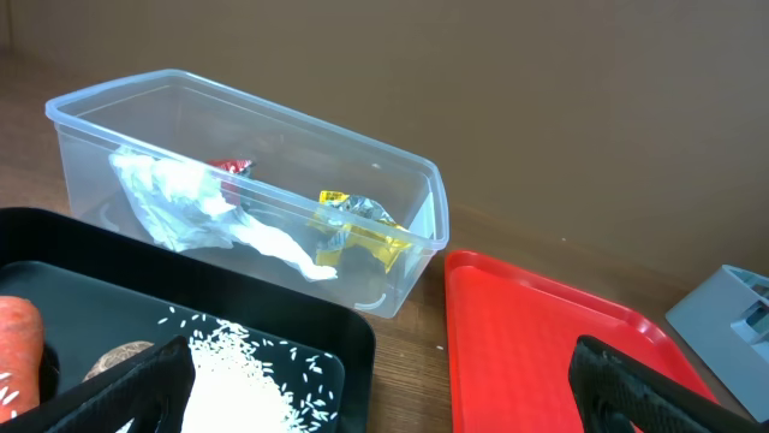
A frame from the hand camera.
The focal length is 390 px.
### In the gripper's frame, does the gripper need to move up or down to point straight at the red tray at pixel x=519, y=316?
Down.

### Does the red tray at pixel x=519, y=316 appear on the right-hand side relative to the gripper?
Yes.

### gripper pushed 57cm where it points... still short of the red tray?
No.

